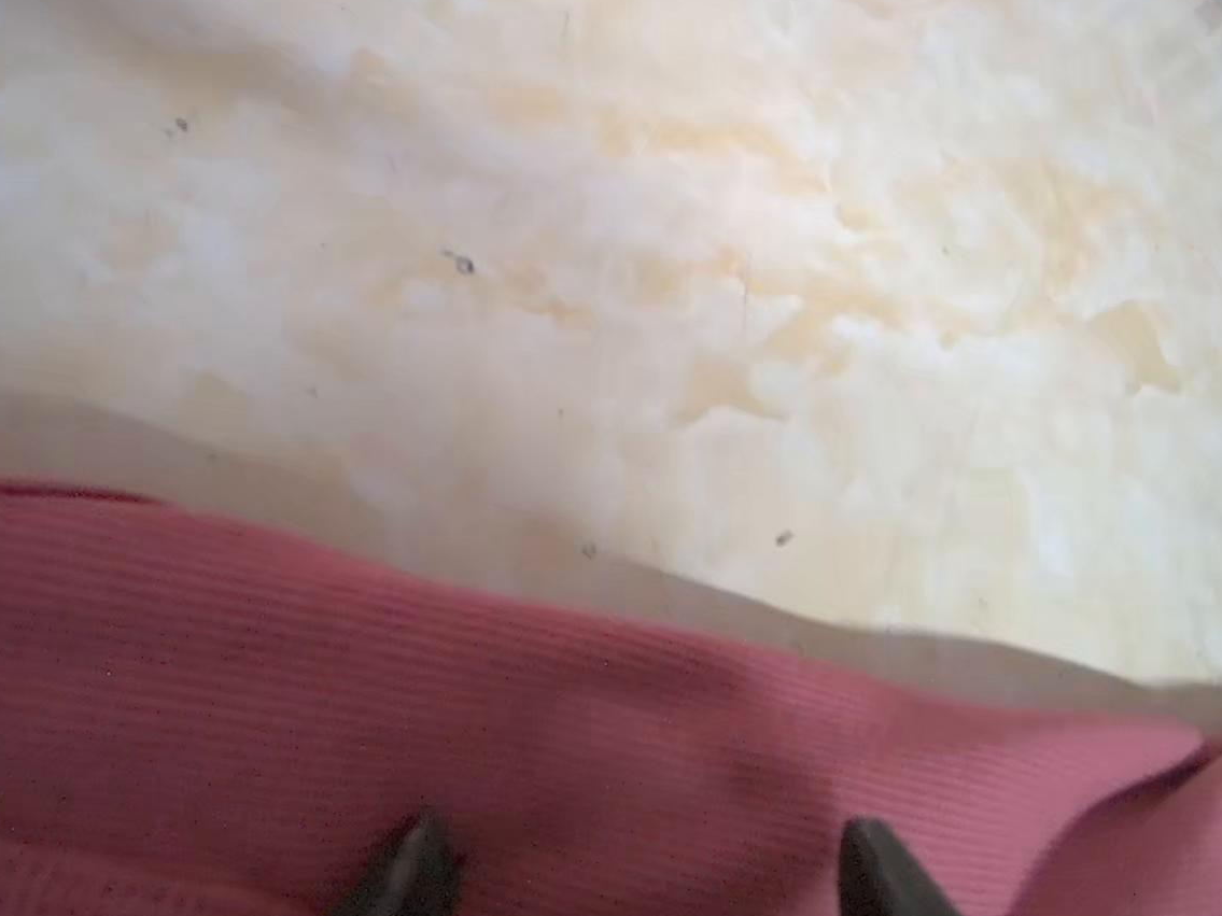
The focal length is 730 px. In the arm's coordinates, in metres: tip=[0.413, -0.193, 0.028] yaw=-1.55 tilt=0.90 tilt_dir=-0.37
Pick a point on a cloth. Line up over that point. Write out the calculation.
Cloth: pixel (12, 747)
Where the gripper would land: (575, 850)
Gap right in the picture ≈ -0.071 m
Gap up in the picture ≈ 0.015 m
Picture right, in the arm's axes = (cos(yaw), sin(yaw)) = (cos(-1.55), sin(-1.55)) = (0.021, -1.000)
Picture up, in the arm's axes = (-sin(yaw), cos(yaw)) = (1.000, 0.021)
Move = gap right × picture right + gap up × picture up = -0.071 × (0.021, -1.000) + 0.015 × (1.000, 0.021) = (0.014, 0.071) m
Target = tip + move = (0.413, -0.193) + (0.014, 0.071) = (0.427, -0.122) m
Length of the move = √(0.014² + 0.071²) = 0.072 m
Lined up before the move (within 0.02 m)? 0.072 ≥ 0.02, so no
